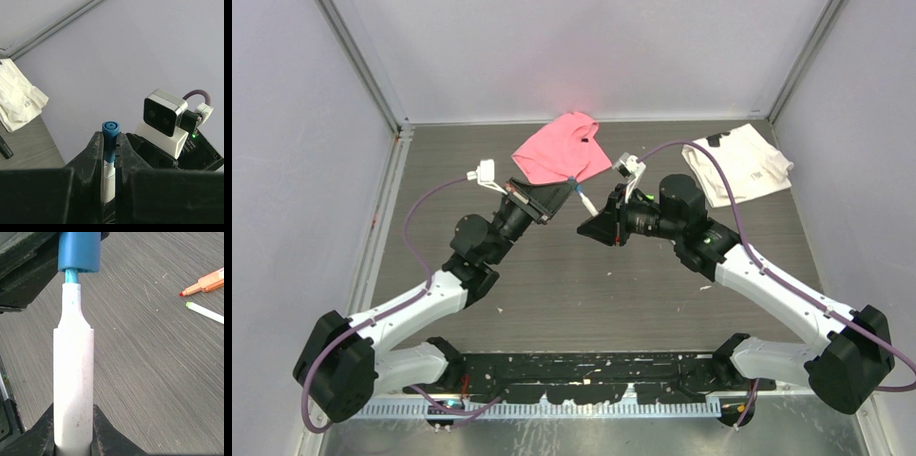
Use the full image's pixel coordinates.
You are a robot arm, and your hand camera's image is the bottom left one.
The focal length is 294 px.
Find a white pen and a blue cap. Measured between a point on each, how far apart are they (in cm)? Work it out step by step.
White pen: pixel (74, 377), depth ~ 9.0 cm
Blue cap: pixel (80, 242), depth ~ 8.2 cm
Offset across the image ~ 3.8 cm
Depth offset = 9.0 - 8.2 = 0.8 cm
Total distance = sqrt(offset across the image**2 + depth offset**2) = sqrt(3.8**2 + 0.8**2) = 3.9 cm
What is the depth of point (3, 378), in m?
0.562
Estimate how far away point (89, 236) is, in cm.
8.2
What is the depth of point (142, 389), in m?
0.416
